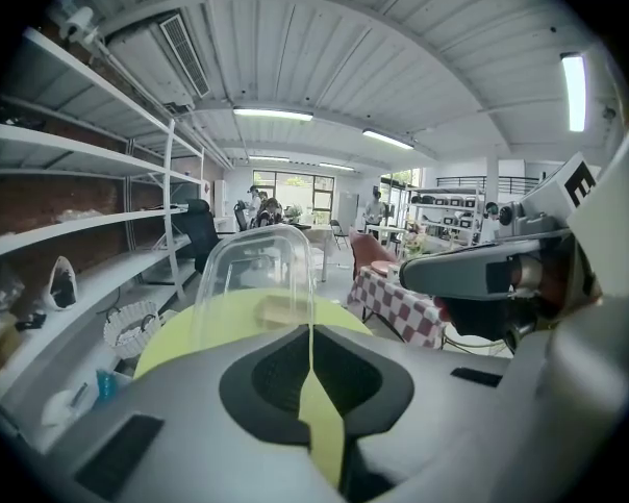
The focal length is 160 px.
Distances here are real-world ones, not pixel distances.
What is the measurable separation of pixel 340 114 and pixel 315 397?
3.629 metres

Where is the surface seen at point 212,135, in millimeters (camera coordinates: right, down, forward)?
(-2591, -3013, 3066)

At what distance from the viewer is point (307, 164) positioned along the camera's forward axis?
496.0cm

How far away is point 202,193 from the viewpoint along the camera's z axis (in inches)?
87.18

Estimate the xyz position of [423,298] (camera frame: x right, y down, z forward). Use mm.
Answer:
(584, 250, 737)

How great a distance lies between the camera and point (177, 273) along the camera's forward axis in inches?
58.19

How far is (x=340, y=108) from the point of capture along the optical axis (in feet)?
7.455

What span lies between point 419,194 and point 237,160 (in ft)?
19.784

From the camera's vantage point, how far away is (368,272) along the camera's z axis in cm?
106.3

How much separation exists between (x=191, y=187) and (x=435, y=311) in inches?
128.83

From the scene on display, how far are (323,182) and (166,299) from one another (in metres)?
5.279

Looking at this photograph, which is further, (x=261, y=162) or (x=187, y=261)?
(x=261, y=162)

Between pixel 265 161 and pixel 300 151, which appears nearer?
pixel 300 151

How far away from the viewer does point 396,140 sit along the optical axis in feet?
8.372

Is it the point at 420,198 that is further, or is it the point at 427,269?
the point at 420,198

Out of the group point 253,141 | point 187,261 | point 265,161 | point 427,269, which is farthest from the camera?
point 265,161

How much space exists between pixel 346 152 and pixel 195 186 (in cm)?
436.9

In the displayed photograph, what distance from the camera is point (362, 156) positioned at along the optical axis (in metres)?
4.687

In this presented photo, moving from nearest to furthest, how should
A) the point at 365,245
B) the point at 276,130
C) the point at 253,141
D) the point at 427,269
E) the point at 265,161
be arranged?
the point at 427,269 → the point at 365,245 → the point at 276,130 → the point at 253,141 → the point at 265,161

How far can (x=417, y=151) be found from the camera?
316.0cm

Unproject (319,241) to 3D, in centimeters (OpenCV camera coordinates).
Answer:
(6.6, -14.7, 220.5)

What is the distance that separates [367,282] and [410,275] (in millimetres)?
1012

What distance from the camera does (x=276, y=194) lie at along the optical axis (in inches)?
199.33
